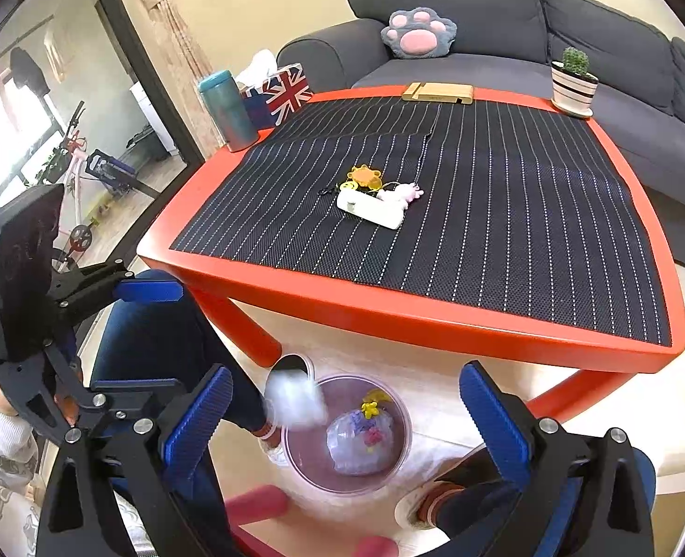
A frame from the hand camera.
Depth estimate for the spot at pixel (248,96), please.
A: 211 mm B: 450 mm
B: 450 mm
Compare the spot at pixel (333,424) with the spot at pixel (533,198): which one is closer to the camera?
A: the spot at pixel (533,198) B: the spot at pixel (333,424)
A: the spot at pixel (533,198)
Range to the spot at pixel (498,383)?
A: 552 mm B: 1980 mm C: 3749 mm D: 1045 mm
A: 552 mm
